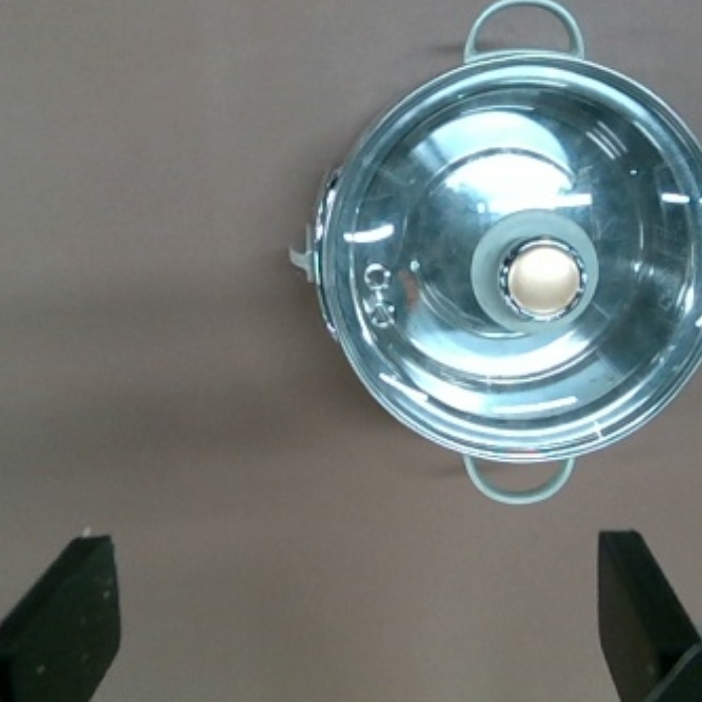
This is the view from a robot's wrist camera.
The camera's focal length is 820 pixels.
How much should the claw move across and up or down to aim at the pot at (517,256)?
right by 0.068 m / up by 0.026 m
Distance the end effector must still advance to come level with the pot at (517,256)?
roughly 0.266 m
